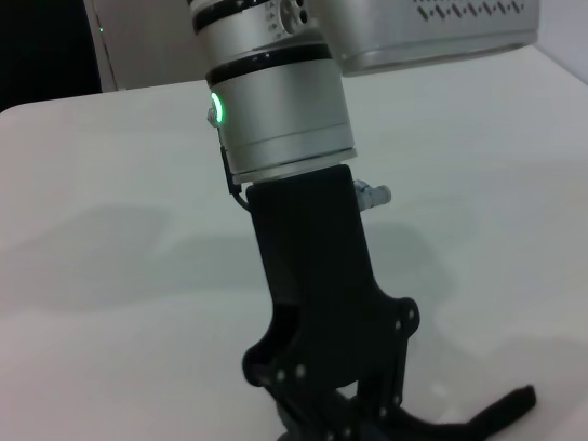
Can you tell how far point (30,424) is from the camera, in cm?
36.7 cm
What is the true 3D distance from point (278,150) to point (92,321), in cm?
23.0 cm
Which sits in front relative to the camera, point (24,119) or point (182,232)?
point (182,232)
Depth to point (403,85), please. Report lengths in cm.
69.0 cm
Compared with point (92,321), is point (278,150) closer to the camera?
yes
the depth at point (3,243), in cm?
50.0 cm
Based on this photo, what's the distance between point (182,232) and point (24,119), in cm?
26.1 cm
